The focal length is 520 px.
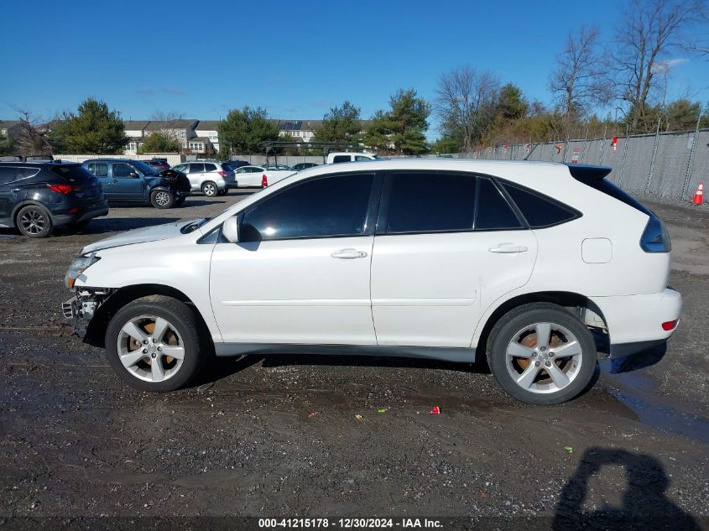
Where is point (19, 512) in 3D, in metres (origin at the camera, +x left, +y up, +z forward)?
(1.72, -1.27, 2.65)

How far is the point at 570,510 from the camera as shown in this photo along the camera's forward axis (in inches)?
105

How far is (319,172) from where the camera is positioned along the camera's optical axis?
389cm

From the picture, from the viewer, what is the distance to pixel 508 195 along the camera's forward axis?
3697 millimetres

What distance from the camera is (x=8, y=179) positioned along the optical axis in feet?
36.6

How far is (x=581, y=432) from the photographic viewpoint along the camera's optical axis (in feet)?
11.3

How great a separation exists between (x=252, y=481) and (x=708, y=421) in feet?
10.2

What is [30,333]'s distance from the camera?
5363mm

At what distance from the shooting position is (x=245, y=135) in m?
58.4

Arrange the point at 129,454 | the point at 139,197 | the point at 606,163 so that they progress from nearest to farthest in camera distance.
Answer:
the point at 129,454 → the point at 139,197 → the point at 606,163

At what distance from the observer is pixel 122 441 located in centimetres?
335

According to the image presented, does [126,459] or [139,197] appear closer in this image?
[126,459]

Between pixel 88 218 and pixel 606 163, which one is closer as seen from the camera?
pixel 88 218

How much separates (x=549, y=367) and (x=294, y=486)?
1976 millimetres

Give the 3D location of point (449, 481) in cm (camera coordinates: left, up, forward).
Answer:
(-54, -123, 293)

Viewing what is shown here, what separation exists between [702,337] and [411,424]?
3.60 metres

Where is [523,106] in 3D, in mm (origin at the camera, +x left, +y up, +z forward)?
(-17939, 16873, 54562)

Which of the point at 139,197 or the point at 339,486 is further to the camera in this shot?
the point at 139,197

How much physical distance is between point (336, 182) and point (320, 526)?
7.61 ft

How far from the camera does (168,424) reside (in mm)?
3566

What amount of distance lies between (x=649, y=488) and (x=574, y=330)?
109cm

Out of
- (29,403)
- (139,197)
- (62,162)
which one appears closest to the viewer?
(29,403)

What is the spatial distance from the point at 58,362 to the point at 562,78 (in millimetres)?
41531
